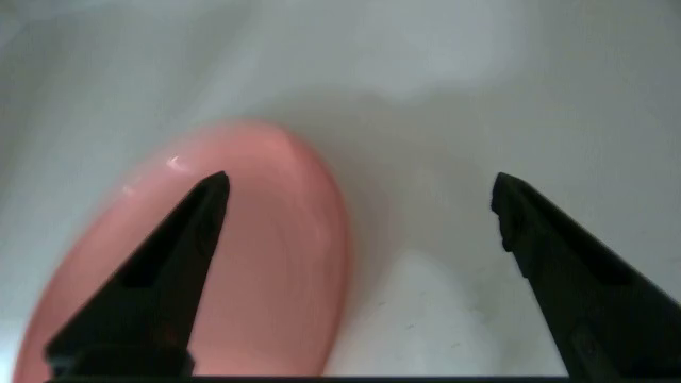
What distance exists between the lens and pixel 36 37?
0.364 metres

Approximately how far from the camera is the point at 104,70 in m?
0.306

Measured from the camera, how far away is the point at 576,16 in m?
0.179

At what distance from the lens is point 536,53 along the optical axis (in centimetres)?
18.1

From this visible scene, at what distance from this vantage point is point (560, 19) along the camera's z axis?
0.595ft

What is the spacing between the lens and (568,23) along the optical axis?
180 millimetres

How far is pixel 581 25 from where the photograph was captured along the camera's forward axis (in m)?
0.178

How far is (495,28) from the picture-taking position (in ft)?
0.629
